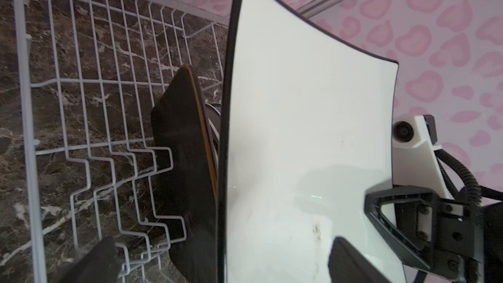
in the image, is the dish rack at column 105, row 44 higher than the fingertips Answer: Yes.
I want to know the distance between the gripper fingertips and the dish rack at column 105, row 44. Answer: 365 millimetres.
